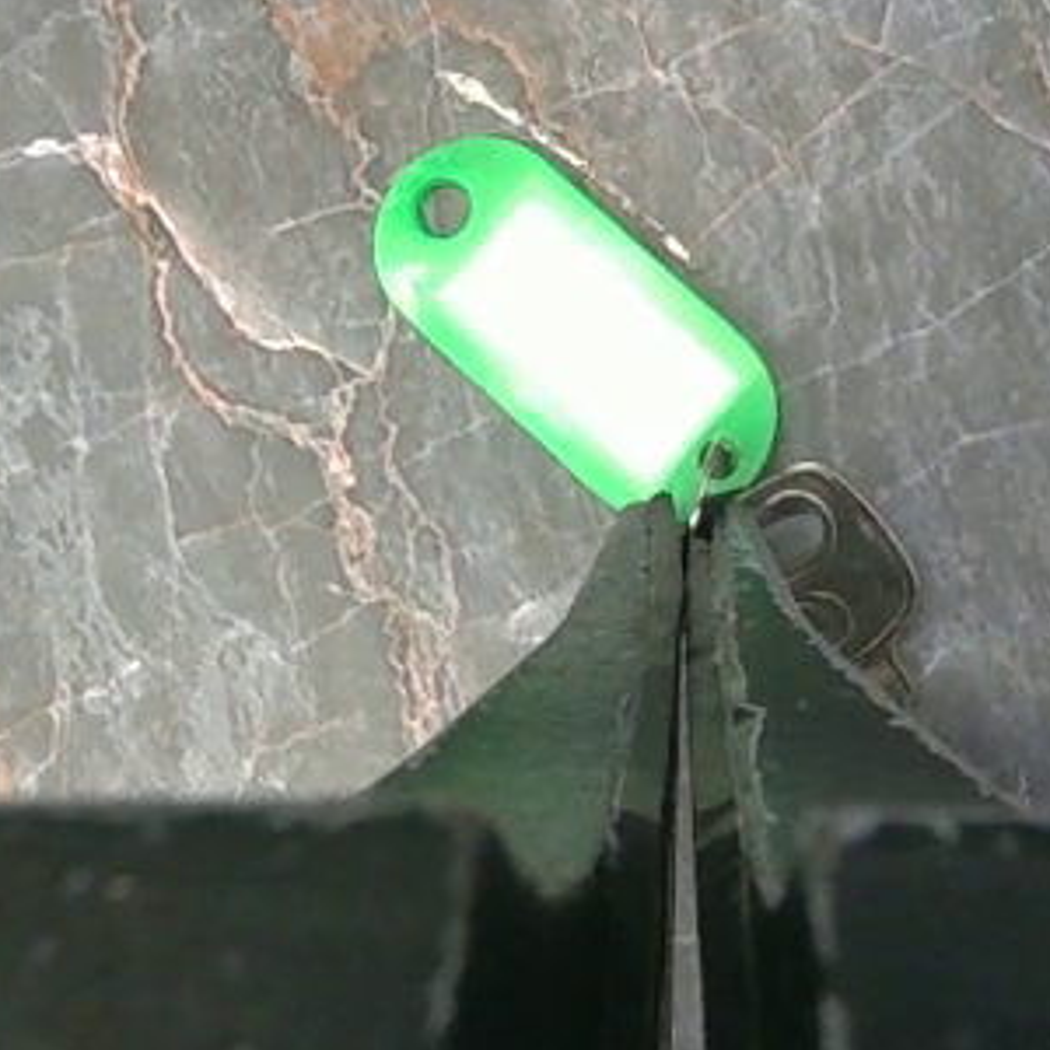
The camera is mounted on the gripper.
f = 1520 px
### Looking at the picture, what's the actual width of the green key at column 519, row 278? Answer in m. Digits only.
0.022

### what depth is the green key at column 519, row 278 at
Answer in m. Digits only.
0.156

